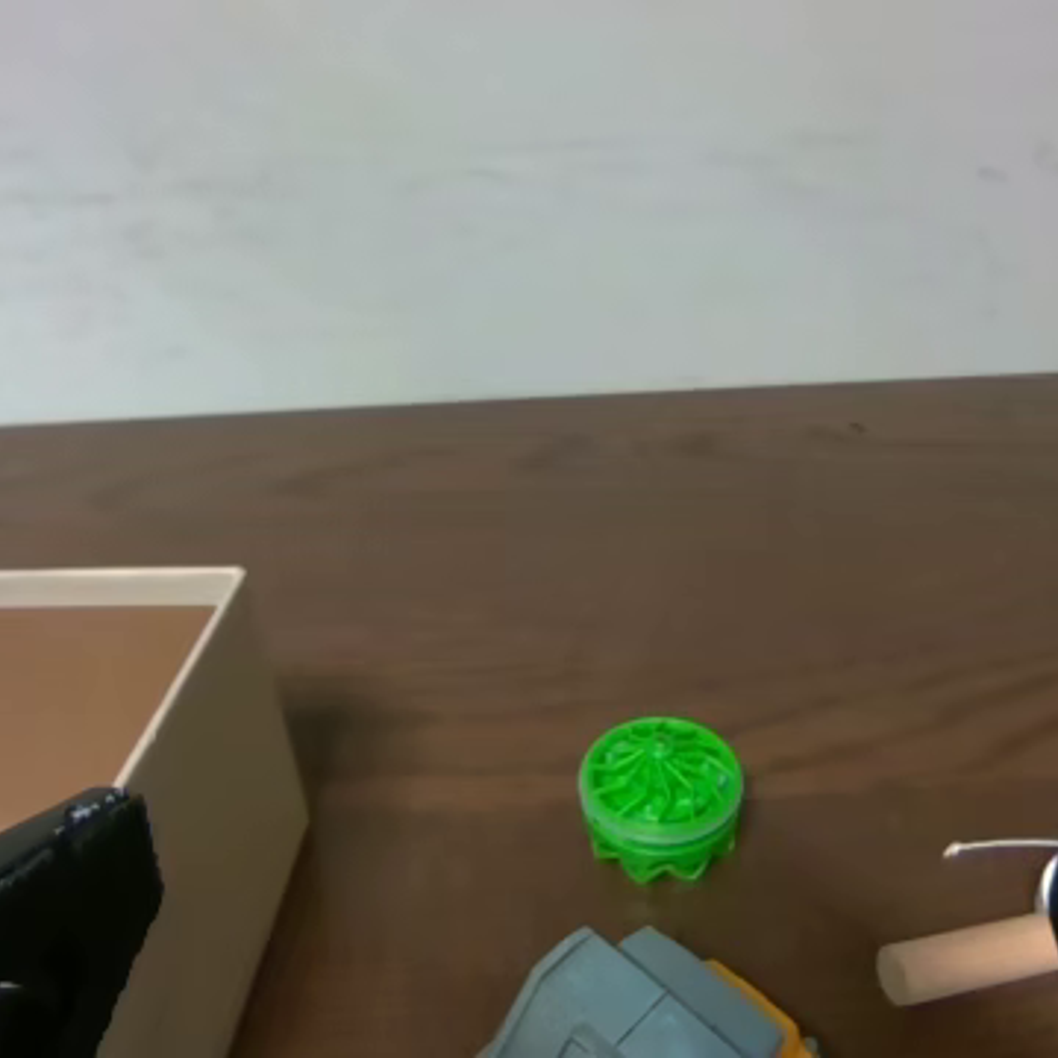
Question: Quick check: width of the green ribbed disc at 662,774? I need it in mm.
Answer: 47 millimetres

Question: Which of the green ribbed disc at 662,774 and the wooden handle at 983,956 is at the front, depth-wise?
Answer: the wooden handle

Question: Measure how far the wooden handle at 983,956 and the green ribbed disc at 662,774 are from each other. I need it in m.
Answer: 0.101 metres

